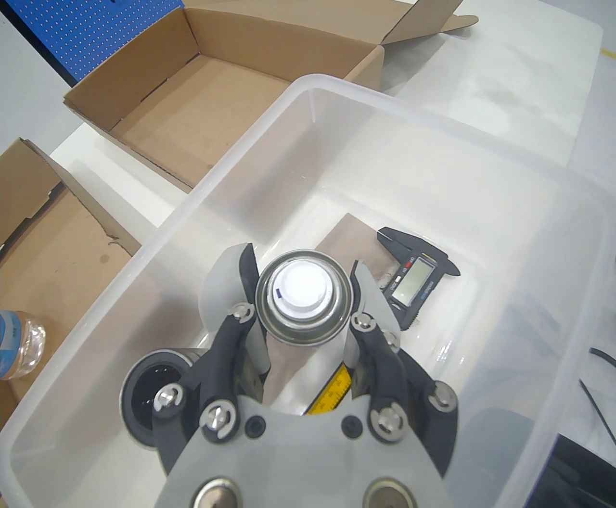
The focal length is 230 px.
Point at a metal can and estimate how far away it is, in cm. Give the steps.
Pixel: (304, 293)
Edges: (255, 298), (352, 298)
Span in pixels = 352 - 255 = 97 px
True span ≈ 4.6 cm
Depth = focal length · true span / span in pixels = 230 · 4.6 / 97 = 10.9 cm
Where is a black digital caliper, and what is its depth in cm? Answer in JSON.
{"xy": [424, 263], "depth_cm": 18.1}
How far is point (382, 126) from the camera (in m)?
0.144
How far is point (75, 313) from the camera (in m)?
0.223
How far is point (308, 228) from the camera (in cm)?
22.2
